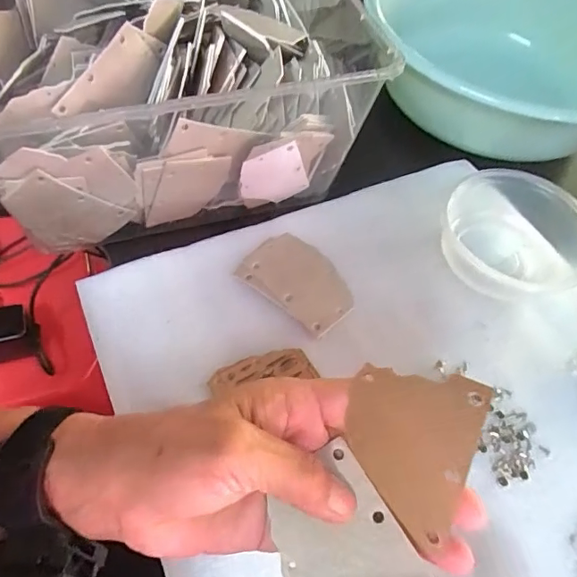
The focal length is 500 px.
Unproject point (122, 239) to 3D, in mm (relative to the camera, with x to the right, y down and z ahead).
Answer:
(-140, -41, 411)

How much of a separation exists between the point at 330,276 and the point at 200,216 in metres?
0.124

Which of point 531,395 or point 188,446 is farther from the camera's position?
point 531,395

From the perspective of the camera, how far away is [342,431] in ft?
0.791

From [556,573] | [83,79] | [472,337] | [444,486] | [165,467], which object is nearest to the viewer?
[165,467]

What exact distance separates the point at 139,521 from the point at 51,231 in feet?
0.764

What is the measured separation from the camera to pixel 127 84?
0.377 metres

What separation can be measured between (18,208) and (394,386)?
0.279 meters

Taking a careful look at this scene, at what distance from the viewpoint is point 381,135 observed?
511 mm

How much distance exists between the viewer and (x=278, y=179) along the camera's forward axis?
40.4cm

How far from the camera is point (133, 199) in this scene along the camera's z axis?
1.199ft

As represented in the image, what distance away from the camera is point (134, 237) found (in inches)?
16.27

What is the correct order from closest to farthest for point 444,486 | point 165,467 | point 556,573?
1. point 165,467
2. point 444,486
3. point 556,573

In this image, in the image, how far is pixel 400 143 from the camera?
0.514 metres

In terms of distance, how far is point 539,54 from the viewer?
576 millimetres

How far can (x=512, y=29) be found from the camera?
57.9cm

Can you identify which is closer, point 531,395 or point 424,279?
point 531,395

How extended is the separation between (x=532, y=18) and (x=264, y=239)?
42.7cm

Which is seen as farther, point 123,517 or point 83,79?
point 83,79

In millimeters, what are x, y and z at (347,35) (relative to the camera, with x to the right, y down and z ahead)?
(51, -219, 426)

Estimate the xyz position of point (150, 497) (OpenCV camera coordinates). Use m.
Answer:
(-0.056, 0.084, 0.205)

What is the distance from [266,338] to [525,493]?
188 millimetres

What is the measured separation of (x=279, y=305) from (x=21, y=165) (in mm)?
201
